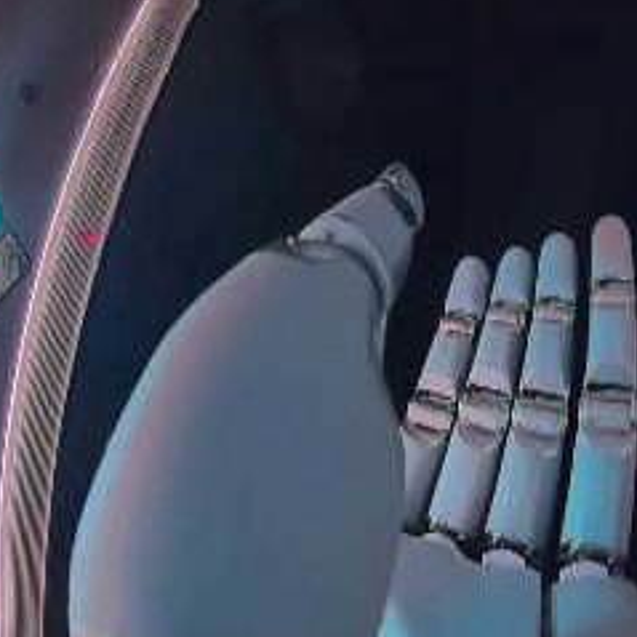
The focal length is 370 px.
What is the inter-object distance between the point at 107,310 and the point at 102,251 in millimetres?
237

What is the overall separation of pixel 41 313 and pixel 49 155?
0.464 meters

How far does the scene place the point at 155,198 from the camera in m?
1.144

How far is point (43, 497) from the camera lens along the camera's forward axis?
1031 millimetres

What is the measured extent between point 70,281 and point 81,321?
122mm

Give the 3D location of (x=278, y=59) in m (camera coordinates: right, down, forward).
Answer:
(-0.134, -0.651, 1.041)

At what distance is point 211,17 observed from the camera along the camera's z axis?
137.0 centimetres

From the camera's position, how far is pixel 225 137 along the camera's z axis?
1.050m

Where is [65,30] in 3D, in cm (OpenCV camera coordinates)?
(-101.6, -89.9, 107.4)

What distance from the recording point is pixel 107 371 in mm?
1037

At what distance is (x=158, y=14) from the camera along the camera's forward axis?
1.375 metres

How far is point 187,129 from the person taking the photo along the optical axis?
1172mm

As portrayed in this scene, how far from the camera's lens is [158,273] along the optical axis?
1028mm

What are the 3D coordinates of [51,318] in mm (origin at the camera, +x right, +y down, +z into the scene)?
(-950, -1, 1107)

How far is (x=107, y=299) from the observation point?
3.720 ft

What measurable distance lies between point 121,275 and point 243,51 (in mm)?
747

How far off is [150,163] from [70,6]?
686 millimetres

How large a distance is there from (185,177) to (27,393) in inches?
32.22
